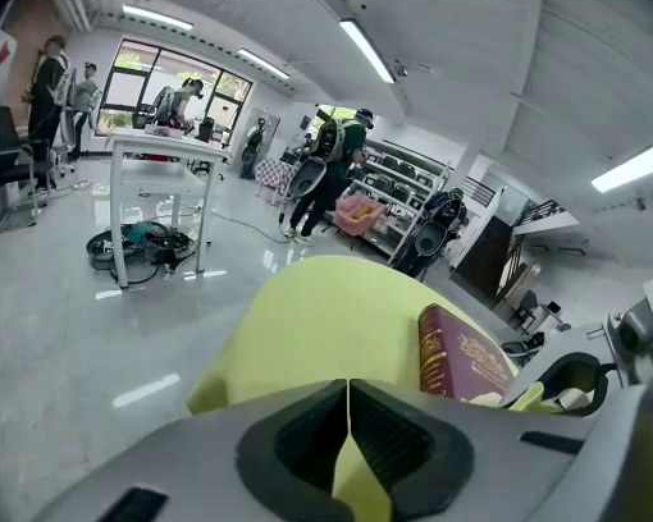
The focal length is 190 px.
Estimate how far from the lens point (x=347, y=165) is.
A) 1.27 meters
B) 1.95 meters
B
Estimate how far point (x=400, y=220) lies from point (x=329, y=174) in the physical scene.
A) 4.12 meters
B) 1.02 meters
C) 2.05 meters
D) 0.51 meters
C
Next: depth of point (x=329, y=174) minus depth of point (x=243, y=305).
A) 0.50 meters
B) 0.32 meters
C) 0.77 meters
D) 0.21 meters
C
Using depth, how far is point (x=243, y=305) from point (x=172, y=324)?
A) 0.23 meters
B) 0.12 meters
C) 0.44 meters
C
